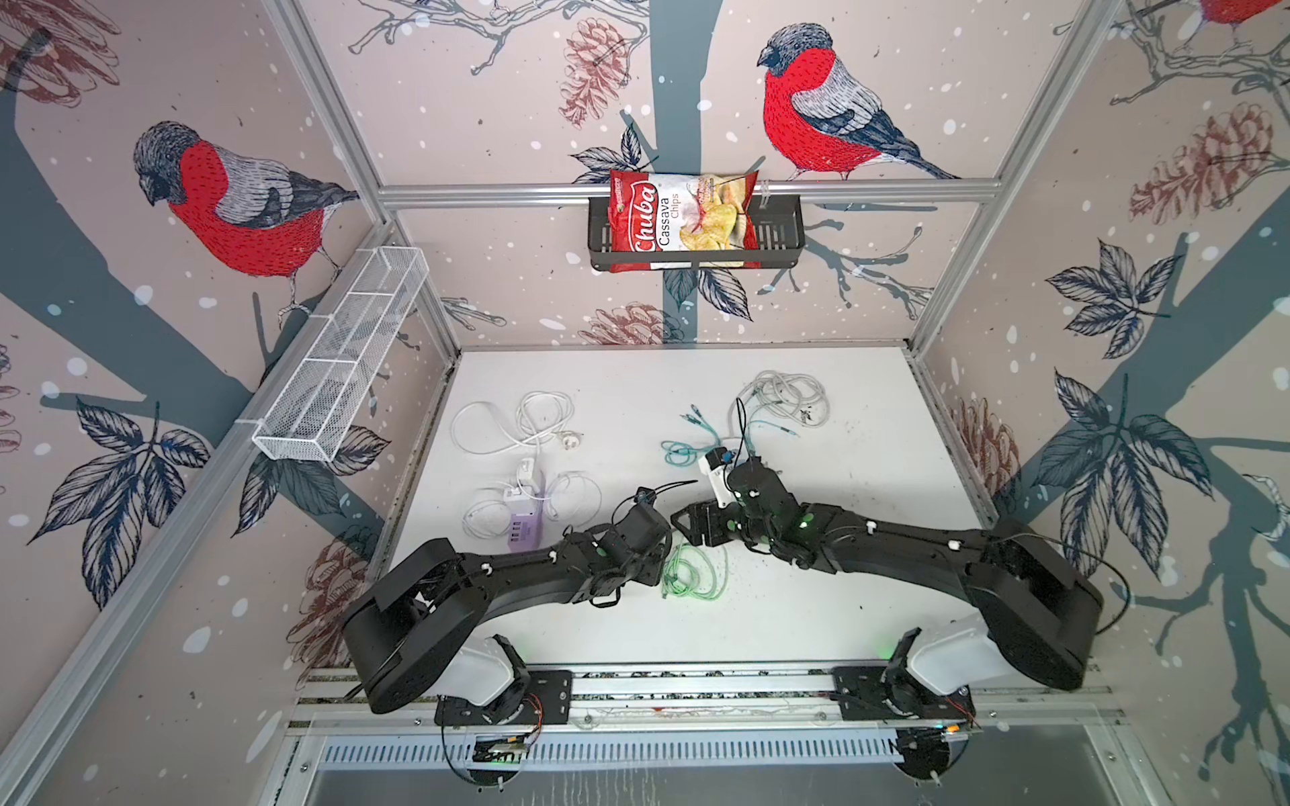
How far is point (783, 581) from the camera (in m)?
0.86
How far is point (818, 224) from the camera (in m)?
1.05
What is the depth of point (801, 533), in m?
0.63
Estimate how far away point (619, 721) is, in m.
0.73
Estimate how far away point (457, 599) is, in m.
0.44
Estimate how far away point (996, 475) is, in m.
1.00
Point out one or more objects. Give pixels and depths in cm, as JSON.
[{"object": "white wire mesh basket", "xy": [313, 407], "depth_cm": 72.6}, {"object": "red cassava chips bag", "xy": [660, 211], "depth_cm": 90.8}, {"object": "purple socket white cord", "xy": [544, 417], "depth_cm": 110.3}, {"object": "grey power strip cord", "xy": [800, 398], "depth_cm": 113.2}]
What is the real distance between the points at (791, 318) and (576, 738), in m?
0.98
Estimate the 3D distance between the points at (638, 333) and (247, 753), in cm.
101.8
